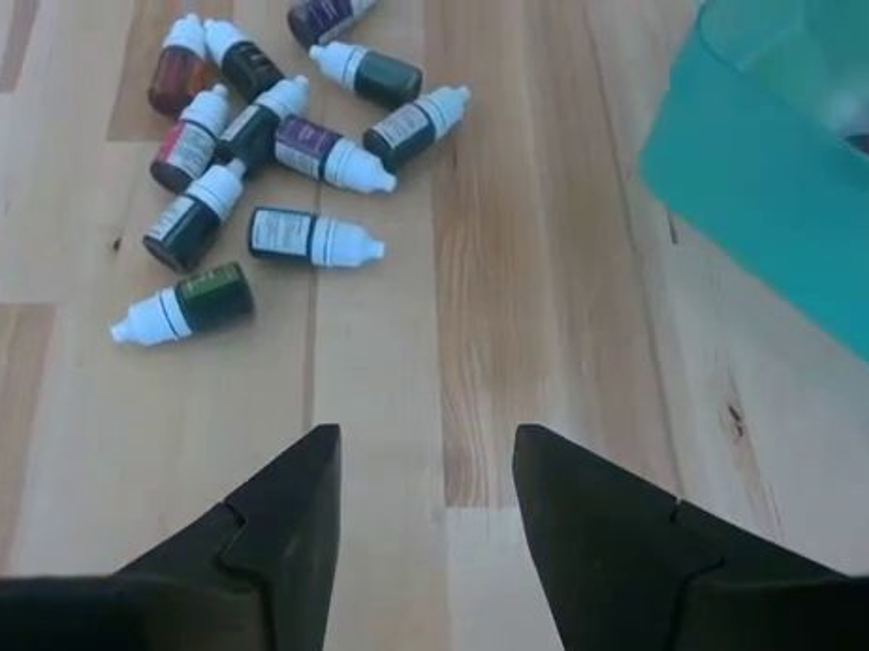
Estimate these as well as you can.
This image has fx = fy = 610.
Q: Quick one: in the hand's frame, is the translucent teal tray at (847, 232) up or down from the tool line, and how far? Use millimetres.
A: The gripper should go 21mm up.
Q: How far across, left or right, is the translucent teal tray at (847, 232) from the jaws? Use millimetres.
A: It comes to 138mm to the right.
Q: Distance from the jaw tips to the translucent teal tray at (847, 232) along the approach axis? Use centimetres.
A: Estimated 9.4cm.
